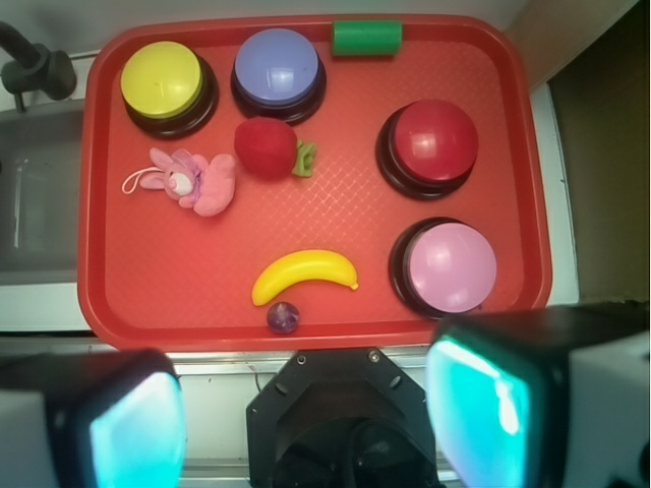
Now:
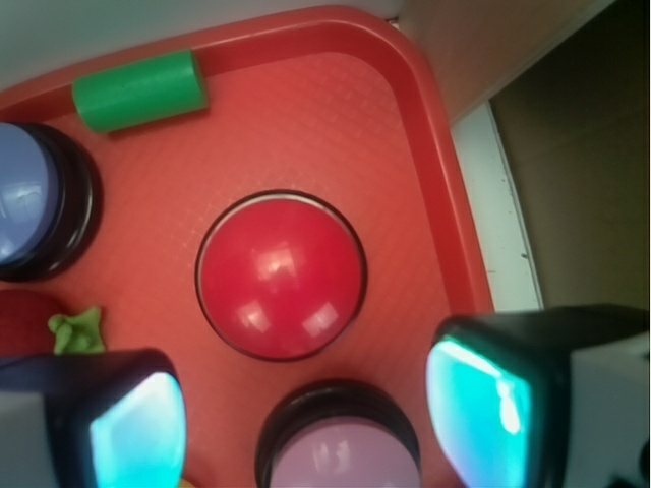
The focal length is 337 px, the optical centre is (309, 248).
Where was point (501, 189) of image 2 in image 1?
[552, 139]
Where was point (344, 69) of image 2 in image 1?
[471, 54]
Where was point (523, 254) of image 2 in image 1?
[561, 179]
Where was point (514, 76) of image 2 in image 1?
[568, 61]
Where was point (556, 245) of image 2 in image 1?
[582, 170]
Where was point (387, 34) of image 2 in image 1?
[500, 38]
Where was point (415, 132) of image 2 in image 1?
[508, 94]
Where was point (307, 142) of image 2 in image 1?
[446, 87]
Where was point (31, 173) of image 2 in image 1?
[303, 62]
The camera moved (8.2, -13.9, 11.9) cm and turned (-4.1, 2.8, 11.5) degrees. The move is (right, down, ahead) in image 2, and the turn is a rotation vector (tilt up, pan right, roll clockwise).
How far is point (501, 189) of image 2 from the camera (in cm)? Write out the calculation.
Same point in image 1: (552, 139)
Lens distortion: too large to triangulate
Estimated depth ≈ 19.4 cm
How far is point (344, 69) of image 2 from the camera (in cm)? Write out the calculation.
Same point in image 1: (471, 54)
Lens distortion: too large to triangulate
Estimated depth ≈ 18.9 cm
